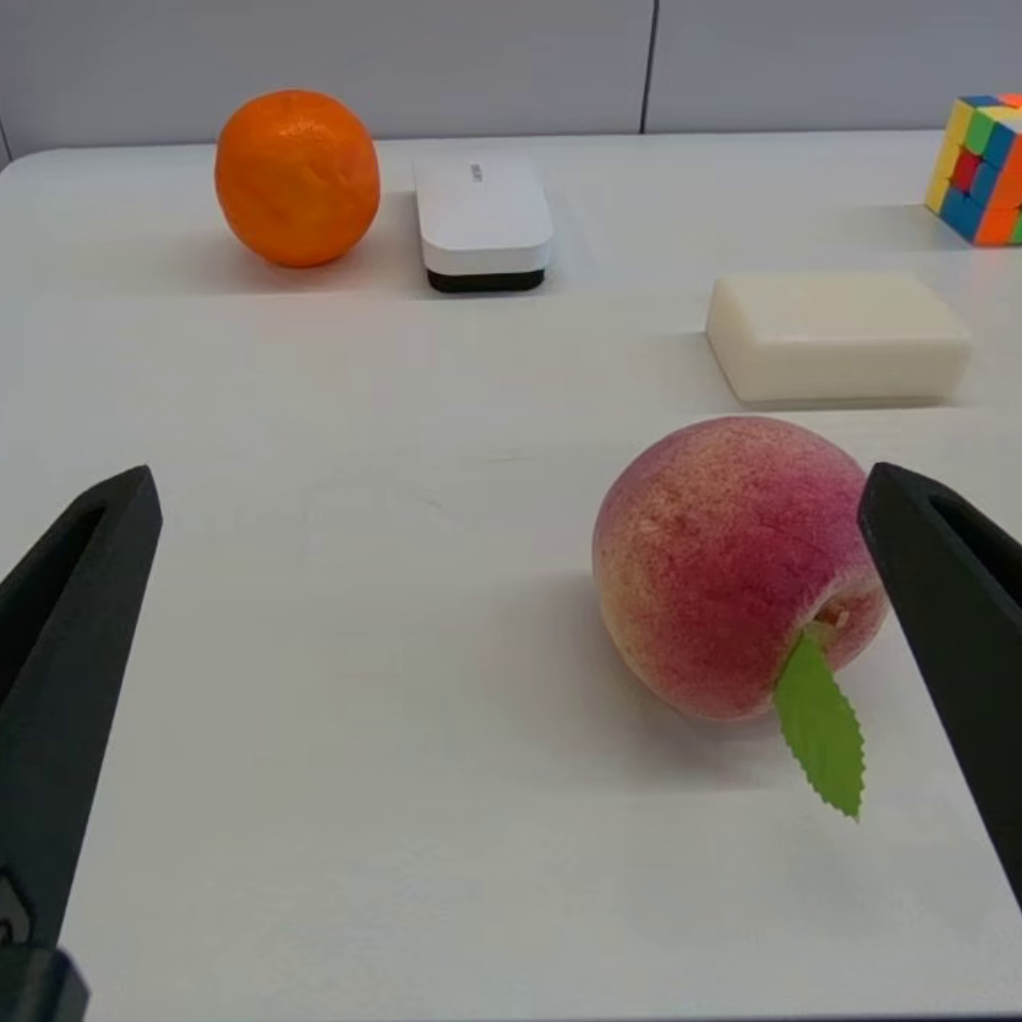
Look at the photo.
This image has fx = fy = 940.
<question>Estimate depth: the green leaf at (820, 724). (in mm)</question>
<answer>197 mm</answer>
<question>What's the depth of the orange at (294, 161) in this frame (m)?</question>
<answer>0.406 m</answer>
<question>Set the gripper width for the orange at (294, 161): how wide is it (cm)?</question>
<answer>7.4 cm</answer>
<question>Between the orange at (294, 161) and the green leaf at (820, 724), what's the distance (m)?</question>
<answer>0.326 m</answer>
